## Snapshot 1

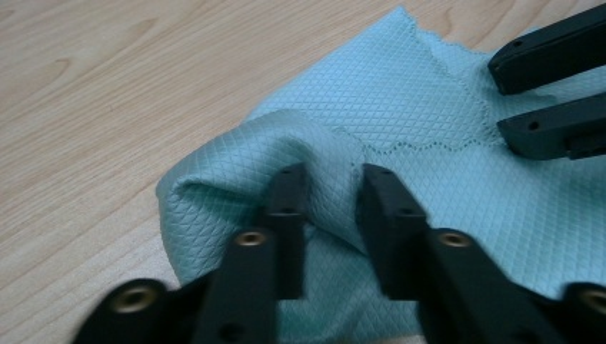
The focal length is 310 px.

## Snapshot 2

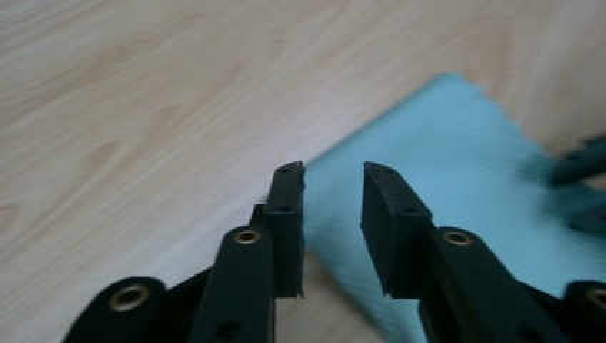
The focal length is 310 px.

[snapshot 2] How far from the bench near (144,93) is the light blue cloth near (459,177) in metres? 0.178 m
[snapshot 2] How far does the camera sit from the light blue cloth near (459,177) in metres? 0.153 m
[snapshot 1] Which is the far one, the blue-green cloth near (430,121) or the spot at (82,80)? The spot at (82,80)
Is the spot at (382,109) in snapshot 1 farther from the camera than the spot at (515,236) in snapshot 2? No
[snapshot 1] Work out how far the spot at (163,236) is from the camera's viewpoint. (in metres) 0.092 m
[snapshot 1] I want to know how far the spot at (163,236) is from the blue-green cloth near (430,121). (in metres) 0.098 m
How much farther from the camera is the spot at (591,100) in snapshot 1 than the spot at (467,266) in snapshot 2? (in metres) 0.038 m
